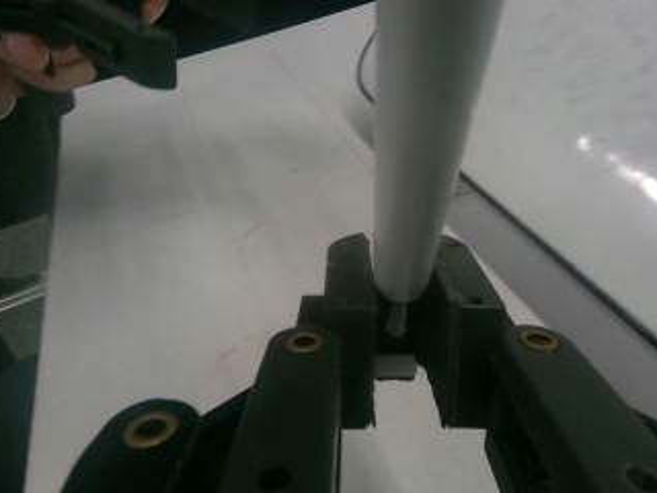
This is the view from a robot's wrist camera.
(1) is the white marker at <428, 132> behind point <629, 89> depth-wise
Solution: No.
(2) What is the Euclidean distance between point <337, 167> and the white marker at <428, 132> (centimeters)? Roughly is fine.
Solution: About 24 centimeters.
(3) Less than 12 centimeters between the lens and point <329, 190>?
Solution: No.
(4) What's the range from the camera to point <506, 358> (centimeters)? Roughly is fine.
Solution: About 7 centimeters.
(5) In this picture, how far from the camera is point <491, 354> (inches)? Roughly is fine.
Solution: About 3 inches.
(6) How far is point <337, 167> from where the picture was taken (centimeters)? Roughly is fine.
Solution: About 29 centimeters.
